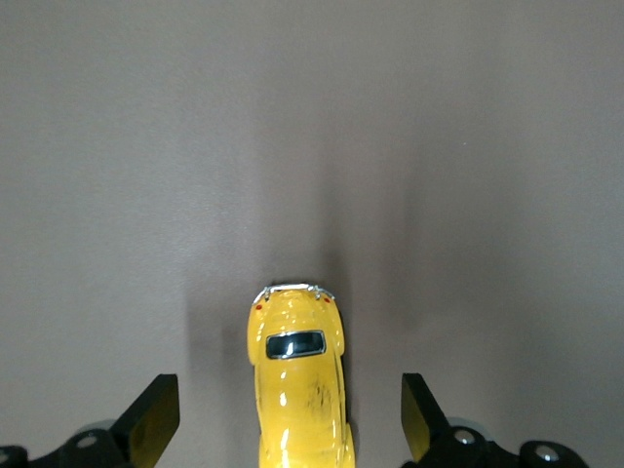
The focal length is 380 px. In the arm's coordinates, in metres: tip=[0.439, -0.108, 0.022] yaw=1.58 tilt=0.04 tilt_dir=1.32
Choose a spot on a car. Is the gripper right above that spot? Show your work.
Car: pixel (297, 380)
Spot straight below the gripper: (291, 381)
Gap right in the image ≈ 0.003 m
Gap up in the image ≈ 0.002 m
Image right, in the arm's axes = (cos(yaw), sin(yaw)) = (cos(1.58), sin(1.58)) = (-0.009, 1.000)
Image up, in the arm's axes = (-sin(yaw), cos(yaw)) = (-1.000, -0.009)
Move = gap right × image right + gap up × image up = 0.003 × (-0.009, 1.000) + 0.002 × (-1.000, -0.009) = (-0.002, 0.003) m
Goal = tip + move = (0.439, -0.108) + (-0.002, 0.003) = (0.437, -0.105) m
Length of the move = √((-0.002)² + 0.003²) = 0.004 m
Lined up (within 0.02 m)? 0.004 < 0.02, so yes
